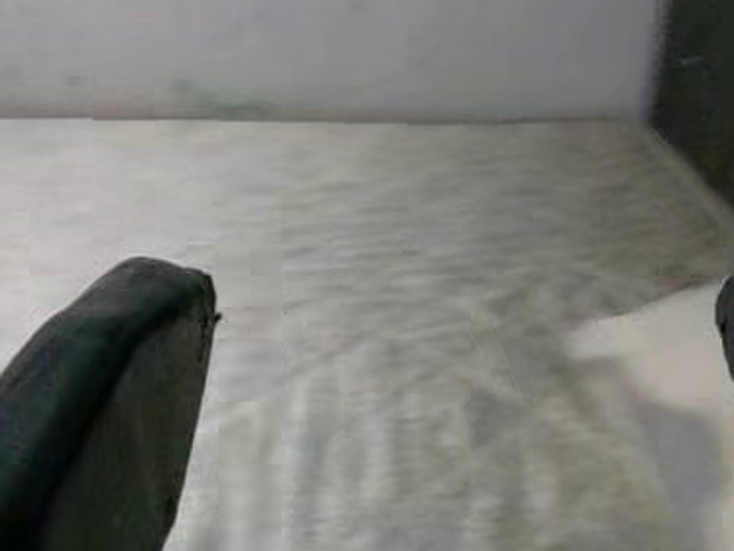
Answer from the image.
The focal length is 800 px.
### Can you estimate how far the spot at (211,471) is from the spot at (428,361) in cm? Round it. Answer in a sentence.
The spot at (211,471) lies at a distance from the spot at (428,361) of about 24 cm.

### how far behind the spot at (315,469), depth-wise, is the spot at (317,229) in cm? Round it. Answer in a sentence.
The depth of the spot at (317,229) exceeds that of the spot at (315,469) by 37 cm.

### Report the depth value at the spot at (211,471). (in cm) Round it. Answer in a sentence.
The distance between the camera and the spot at (211,471) comes out to 67 cm.

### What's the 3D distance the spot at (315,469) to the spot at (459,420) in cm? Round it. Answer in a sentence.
Between the spot at (315,469) and the spot at (459,420), the distance is 14 cm.

